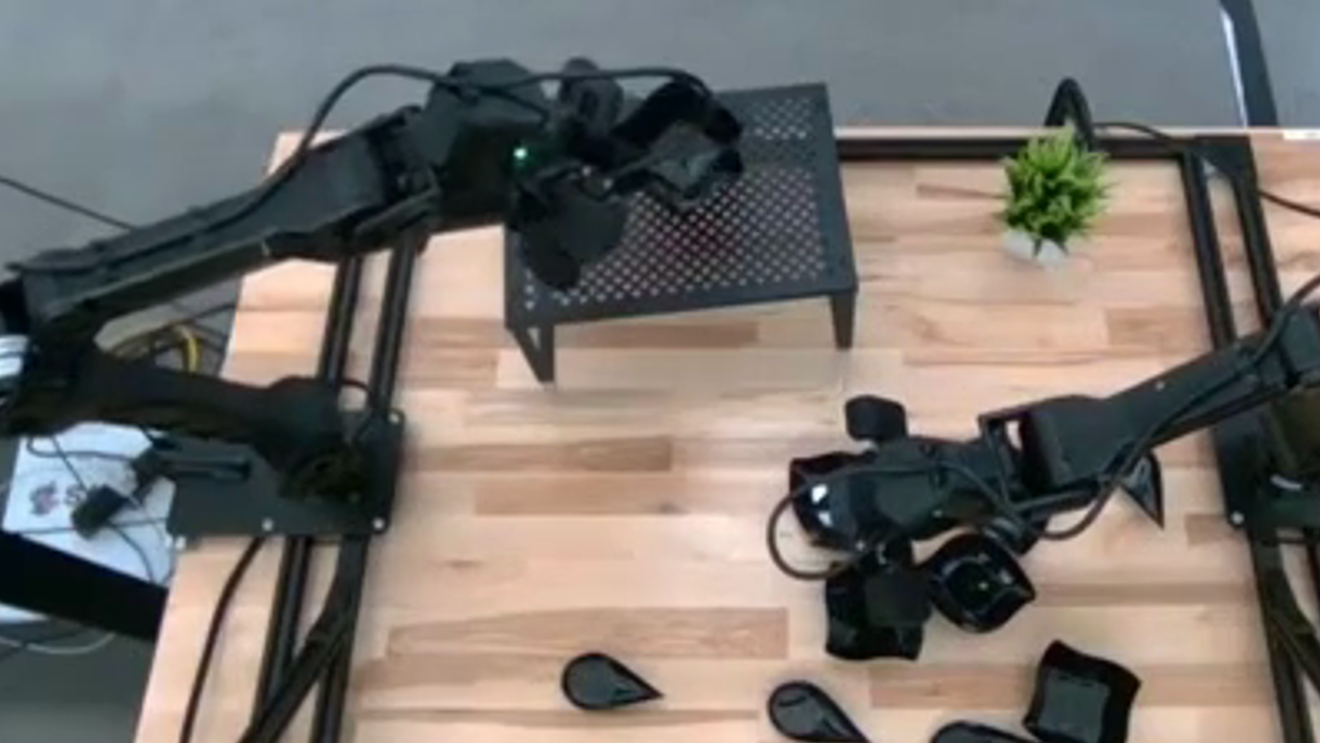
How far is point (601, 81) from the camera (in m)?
0.766
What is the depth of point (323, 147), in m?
0.698
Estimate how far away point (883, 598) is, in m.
0.831
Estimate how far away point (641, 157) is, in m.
0.855
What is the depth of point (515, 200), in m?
0.765
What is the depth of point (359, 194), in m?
0.682
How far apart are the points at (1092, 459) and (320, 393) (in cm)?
65.0
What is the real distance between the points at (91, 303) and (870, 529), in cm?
54.3
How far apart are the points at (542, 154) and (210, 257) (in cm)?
23.2
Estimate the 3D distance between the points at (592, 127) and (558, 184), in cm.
4.8
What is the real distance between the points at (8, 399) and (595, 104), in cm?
41.6
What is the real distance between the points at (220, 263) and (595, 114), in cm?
26.6
